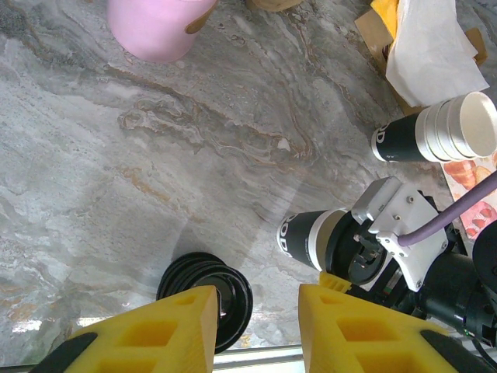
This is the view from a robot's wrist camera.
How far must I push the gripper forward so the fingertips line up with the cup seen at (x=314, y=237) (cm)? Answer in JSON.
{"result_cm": 21.8}
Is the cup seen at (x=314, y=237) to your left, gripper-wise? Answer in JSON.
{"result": false}
